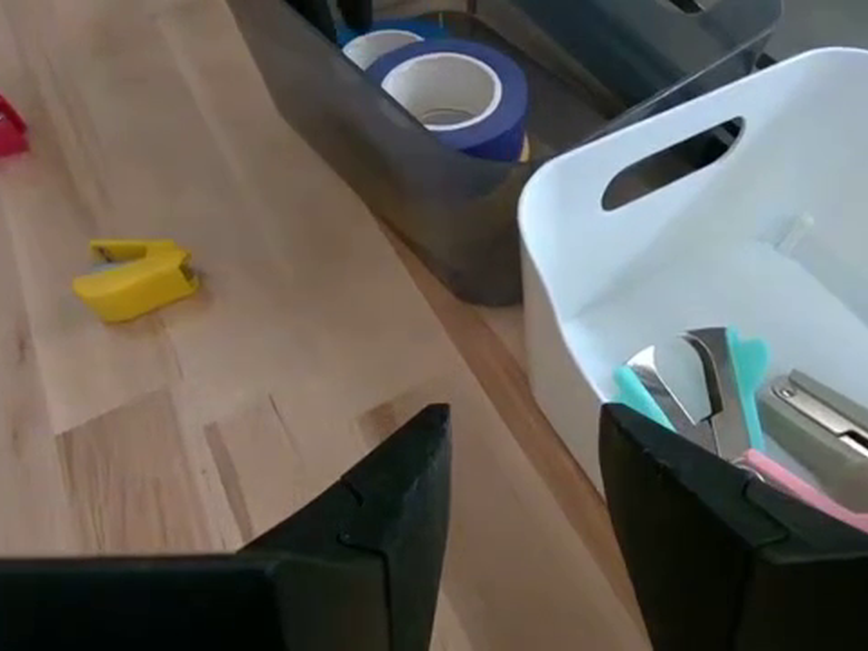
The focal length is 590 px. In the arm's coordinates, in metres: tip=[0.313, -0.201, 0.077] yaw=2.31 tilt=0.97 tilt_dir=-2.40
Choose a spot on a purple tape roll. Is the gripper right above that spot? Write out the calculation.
Purple tape roll: at (456, 82)
Going straight down, the gripper lands at: (515, 547)
Error right in the picture ≈ -0.021 m
Error up in the picture ≈ 0.161 m
Picture right, in the arm's axes = (cos(yaw), sin(yaw)) = (cos(2.31), sin(2.31)) = (-0.674, 0.739)
Picture up, in the arm's axes = (-sin(yaw), cos(yaw)) = (-0.739, -0.674)
Move = error right × picture right + error up × picture up = -0.021 × (-0.674, 0.739) + 0.161 × (-0.739, -0.674) = (-0.105, -0.124) m
New position = tip + move = (0.313, -0.201) + (-0.105, -0.124) = (0.208, -0.325) m
Length of the move = √((-0.105)² + (-0.124)²) = 0.162 m
Lined up (within 0.02 m)? 0.162 ≥ 0.02, so no
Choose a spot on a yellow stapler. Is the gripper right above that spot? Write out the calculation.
Yellow stapler: at (143, 277)
Going straight down, the gripper lands at: (515, 547)
Error right in the picture ≈ -0.133 m
Error up in the picture ≈ 0.087 m
Picture right, in the arm's axes = (cos(yaw), sin(yaw)) = (cos(2.31), sin(2.31)) = (-0.674, 0.739)
Picture up, in the arm's axes = (-sin(yaw), cos(yaw)) = (-0.739, -0.674)
Move = error right × picture right + error up × picture up = -0.133 × (-0.674, 0.739) + 0.087 × (-0.739, -0.674) = (0.025, -0.157) m
New position = tip + move = (0.313, -0.201) + (0.025, -0.157) = (0.338, -0.358) m
Length of the move = √(0.025² + (-0.157)²) = 0.159 m
Lined up (within 0.02 m)? 0.159 ≥ 0.02, so no
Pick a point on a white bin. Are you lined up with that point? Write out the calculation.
White bin: at (847, 243)
Going straight down, the gripper lands at: (515, 547)
Error right in the picture ≈ 0.123 m
Error up in the picture ≈ 0.101 m
Picture right, in the arm's axes = (cos(yaw), sin(yaw)) = (cos(2.31), sin(2.31)) = (-0.674, 0.739)
Picture up, in the arm's axes = (-sin(yaw), cos(yaw)) = (-0.739, -0.674)
Move = error right × picture right + error up × picture up = 0.123 × (-0.674, 0.739) + 0.101 × (-0.739, -0.674) = (-0.158, 0.023) m
New position = tip + move = (0.313, -0.201) + (-0.158, 0.023) = (0.155, -0.178) m
Length of the move = √((-0.158)² + 0.023²) = 0.160 m
Lined up (within 0.02 m)? 0.160 ≥ 0.02, so no
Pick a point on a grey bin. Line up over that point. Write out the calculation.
Grey bin: at (621, 56)
Going straight down, the gripper lands at: (515, 547)
Error right in the picture ≈ 0.056 m
Error up in the picture ≈ 0.218 m
Picture right, in the arm's axes = (cos(yaw), sin(yaw)) = (cos(2.31), sin(2.31)) = (-0.674, 0.739)
Picture up, in the arm's axes = (-sin(yaw), cos(yaw)) = (-0.739, -0.674)
Move = error right × picture right + error up × picture up = 0.056 × (-0.674, 0.739) + 0.218 × (-0.739, -0.674) = (-0.199, -0.106) m
New position = tip + move = (0.313, -0.201) + (-0.199, -0.106) = (0.114, -0.307) m
Length of the move = √((-0.199)² + (-0.106)²) = 0.225 m
Lined up already (within 0.02 m)? 0.225 ≥ 0.02, so no
